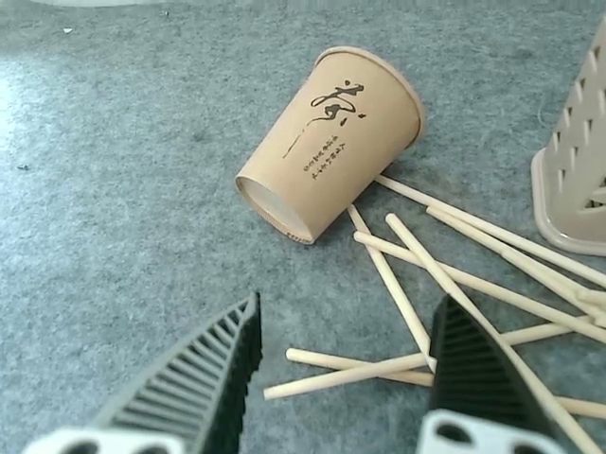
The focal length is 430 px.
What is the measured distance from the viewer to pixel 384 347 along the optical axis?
0.626 feet

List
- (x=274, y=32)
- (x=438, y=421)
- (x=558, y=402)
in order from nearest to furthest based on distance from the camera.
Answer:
(x=438, y=421) → (x=558, y=402) → (x=274, y=32)

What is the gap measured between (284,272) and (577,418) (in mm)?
137

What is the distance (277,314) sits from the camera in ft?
0.68

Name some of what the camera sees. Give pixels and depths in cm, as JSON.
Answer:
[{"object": "cup", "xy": [331, 142], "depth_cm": 18.9}]

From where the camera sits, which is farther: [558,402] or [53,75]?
[53,75]

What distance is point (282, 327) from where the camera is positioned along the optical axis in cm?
20.3

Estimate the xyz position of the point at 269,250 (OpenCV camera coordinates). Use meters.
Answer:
(-0.017, 0.010, 0.225)

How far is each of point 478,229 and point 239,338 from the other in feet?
0.49

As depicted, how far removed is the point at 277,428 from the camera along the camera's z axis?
7.12 inches

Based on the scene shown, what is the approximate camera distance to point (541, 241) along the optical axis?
203 millimetres

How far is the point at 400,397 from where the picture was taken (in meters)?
0.18

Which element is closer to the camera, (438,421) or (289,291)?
(438,421)

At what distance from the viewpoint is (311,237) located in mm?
200

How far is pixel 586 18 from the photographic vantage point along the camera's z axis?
0.903 ft

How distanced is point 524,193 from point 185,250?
18.0 centimetres

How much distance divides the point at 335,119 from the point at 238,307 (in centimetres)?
10.7

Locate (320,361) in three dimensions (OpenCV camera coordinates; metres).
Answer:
(0.008, 0.058, 0.189)
